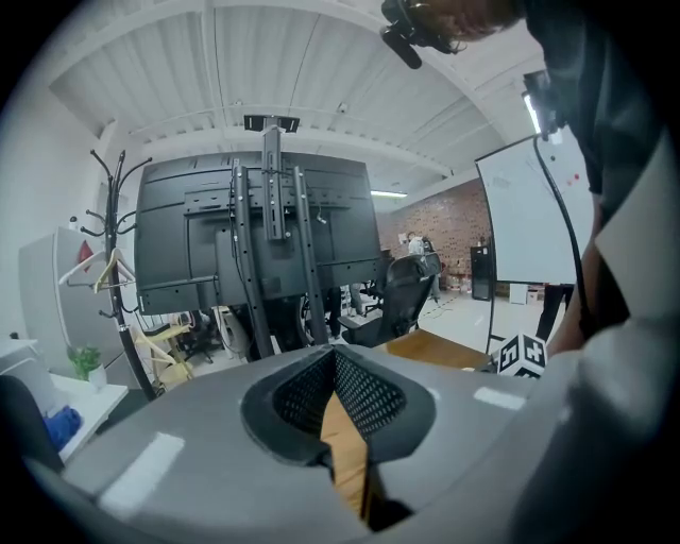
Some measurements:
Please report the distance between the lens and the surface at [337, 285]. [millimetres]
Approximately 693 millimetres.
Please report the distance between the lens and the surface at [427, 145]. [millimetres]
Approximately 2077 millimetres.
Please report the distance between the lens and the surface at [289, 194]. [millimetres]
Approximately 564 millimetres.
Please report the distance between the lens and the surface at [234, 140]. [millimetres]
Approximately 1452 millimetres.
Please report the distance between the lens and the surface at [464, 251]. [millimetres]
Approximately 2801 millimetres.
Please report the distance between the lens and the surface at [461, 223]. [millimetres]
Approximately 2775 millimetres.
